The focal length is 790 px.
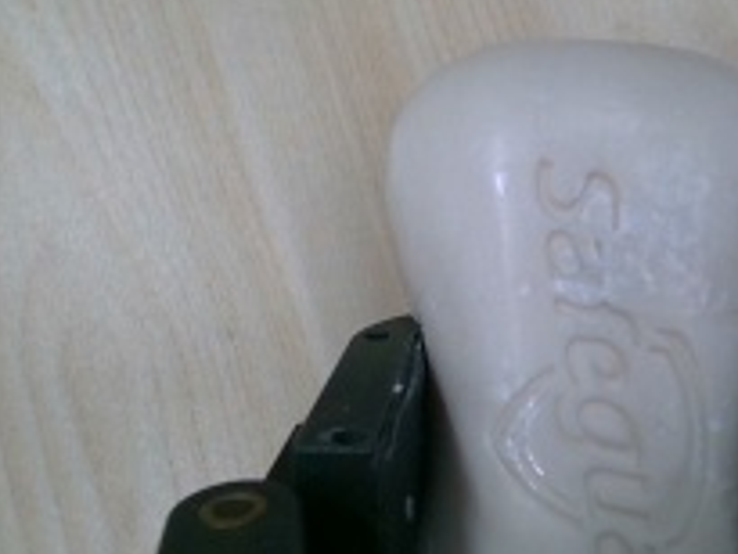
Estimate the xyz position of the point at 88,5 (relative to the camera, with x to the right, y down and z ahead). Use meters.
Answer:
(-0.049, -0.049, 0.154)

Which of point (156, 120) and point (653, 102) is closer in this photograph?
point (653, 102)

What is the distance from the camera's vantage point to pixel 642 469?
2.64 inches

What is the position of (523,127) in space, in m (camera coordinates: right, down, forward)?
(0.014, -0.014, 0.072)

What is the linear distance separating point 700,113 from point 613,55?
1.1cm

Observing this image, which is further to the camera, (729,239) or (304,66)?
(304,66)

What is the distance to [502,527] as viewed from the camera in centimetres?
7.0

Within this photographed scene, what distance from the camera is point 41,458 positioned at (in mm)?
139

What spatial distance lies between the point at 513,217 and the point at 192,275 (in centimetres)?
8.2

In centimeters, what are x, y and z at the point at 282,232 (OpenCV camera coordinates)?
(-1.4, -0.8, 14.1)

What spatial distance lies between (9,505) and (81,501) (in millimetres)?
12

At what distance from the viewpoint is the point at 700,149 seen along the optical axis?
0.069 m

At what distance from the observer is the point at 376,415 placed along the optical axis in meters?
0.072

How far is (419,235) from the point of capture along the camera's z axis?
0.260 feet

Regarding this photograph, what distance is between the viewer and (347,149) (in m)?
0.143

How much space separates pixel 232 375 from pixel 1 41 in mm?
74

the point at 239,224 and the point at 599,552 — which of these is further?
the point at 239,224

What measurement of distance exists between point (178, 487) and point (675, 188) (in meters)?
0.099

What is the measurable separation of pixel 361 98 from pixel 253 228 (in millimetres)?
30

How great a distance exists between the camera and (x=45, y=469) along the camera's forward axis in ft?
0.456

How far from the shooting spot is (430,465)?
3.19 inches
